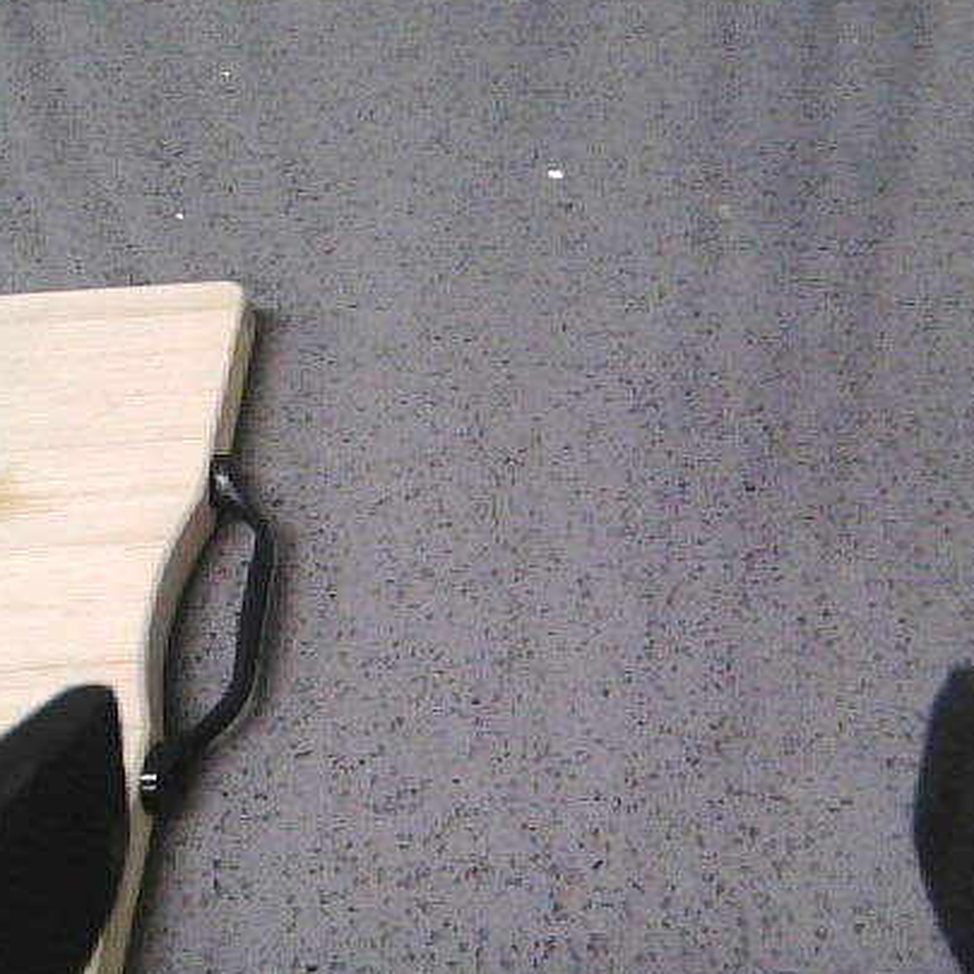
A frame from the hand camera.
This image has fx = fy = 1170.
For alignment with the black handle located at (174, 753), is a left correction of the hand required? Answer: yep
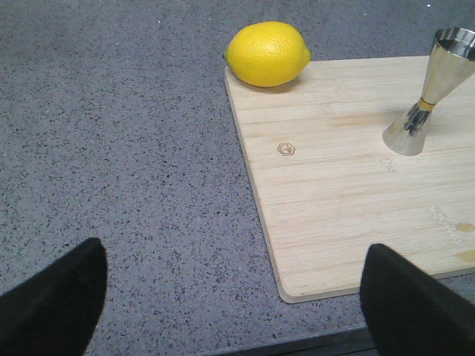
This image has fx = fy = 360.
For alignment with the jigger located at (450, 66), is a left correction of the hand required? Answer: nope
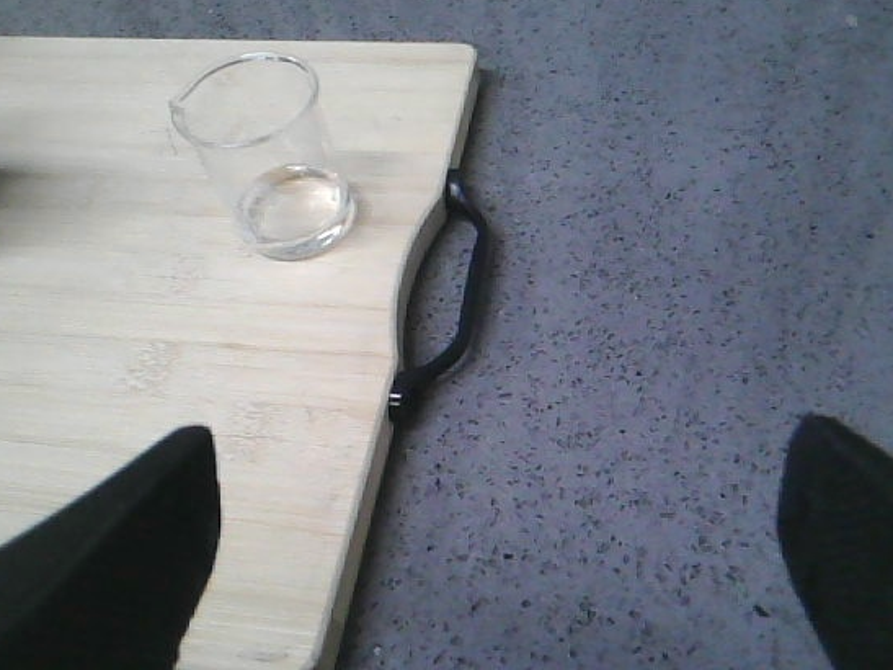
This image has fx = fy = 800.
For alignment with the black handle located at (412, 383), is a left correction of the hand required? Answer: yep
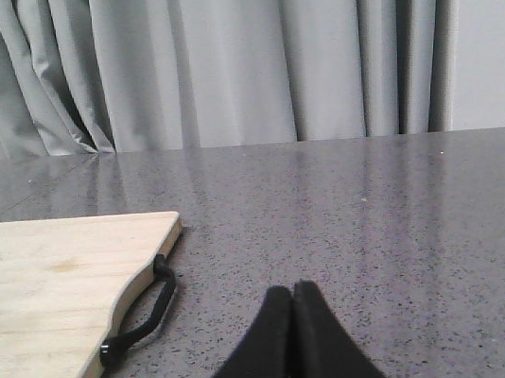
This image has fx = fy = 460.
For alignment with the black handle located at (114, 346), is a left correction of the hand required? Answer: yep
